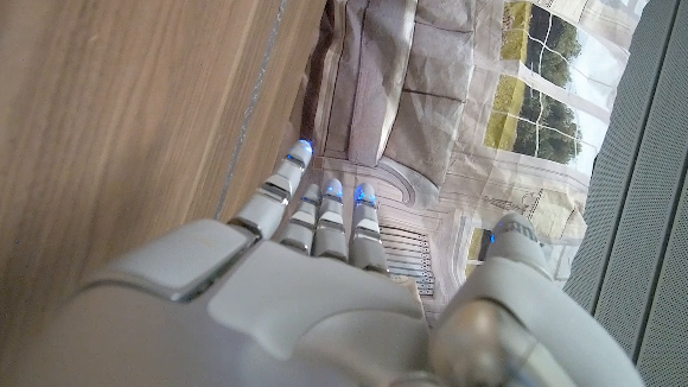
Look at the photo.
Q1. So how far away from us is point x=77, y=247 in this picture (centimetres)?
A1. 16.3

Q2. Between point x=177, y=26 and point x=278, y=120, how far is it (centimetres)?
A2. 33.7

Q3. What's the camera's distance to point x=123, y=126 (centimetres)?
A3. 16.7

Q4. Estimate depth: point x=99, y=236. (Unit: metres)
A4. 0.176

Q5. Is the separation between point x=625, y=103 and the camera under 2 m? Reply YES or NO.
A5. YES

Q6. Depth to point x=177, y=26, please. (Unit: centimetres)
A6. 18.5

